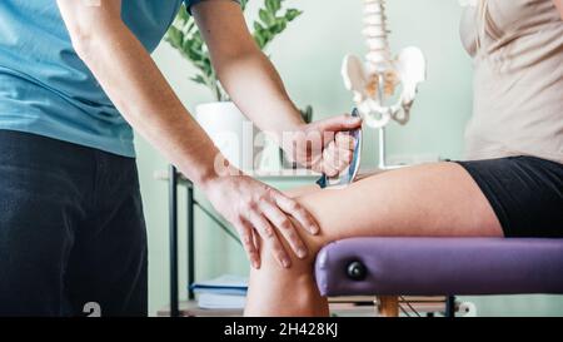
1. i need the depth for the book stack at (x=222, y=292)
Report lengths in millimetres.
Approximately 2336 millimetres.
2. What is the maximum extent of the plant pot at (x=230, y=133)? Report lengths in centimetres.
17.9 centimetres, roughly.
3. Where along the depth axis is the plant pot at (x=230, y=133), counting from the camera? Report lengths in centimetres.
Roughly 237.5 centimetres.
